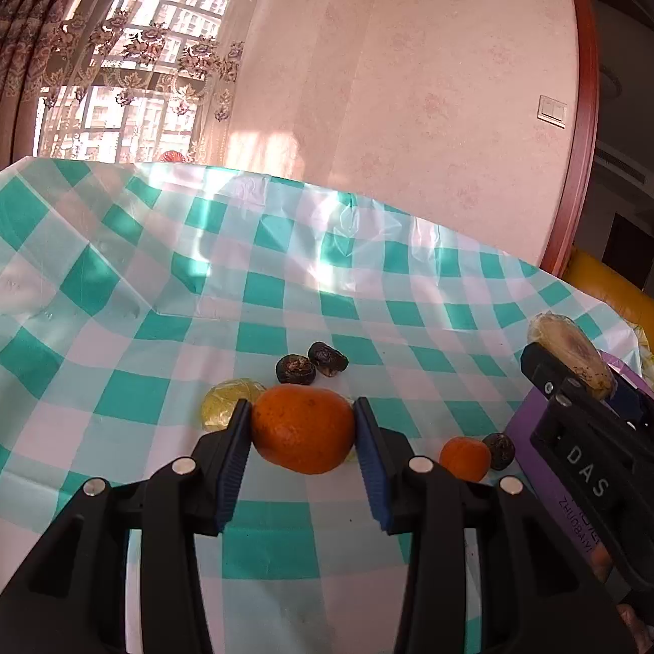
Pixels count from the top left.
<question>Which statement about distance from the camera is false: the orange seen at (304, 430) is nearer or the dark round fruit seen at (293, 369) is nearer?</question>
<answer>the dark round fruit is nearer</answer>
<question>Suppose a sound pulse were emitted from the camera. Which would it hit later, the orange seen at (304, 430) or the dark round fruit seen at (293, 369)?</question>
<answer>the dark round fruit</answer>
